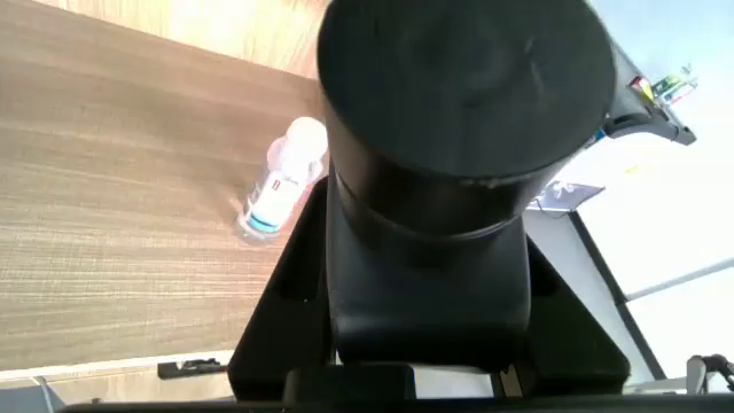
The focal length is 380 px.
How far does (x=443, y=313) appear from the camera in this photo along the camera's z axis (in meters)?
0.069

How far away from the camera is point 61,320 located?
1.143ft

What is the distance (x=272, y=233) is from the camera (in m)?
0.488

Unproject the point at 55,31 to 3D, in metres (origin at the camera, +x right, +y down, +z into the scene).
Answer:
(-0.406, -0.225, 0.485)

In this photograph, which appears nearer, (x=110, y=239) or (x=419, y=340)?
(x=419, y=340)

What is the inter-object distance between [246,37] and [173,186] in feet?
0.895

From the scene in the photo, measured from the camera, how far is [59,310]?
35.1 cm

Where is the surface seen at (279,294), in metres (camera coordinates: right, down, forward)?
(-0.020, 0.020, 0.084)

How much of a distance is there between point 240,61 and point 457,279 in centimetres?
64.9

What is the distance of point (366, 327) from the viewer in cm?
6.9

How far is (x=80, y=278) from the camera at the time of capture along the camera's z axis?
0.373m

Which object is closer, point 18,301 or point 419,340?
point 419,340

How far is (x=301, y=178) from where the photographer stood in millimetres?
400

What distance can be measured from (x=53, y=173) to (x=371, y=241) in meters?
0.482

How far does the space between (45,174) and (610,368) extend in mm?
518

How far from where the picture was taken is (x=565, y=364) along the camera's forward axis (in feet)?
0.234

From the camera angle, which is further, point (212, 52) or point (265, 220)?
point (212, 52)

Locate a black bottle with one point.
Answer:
(460,79)
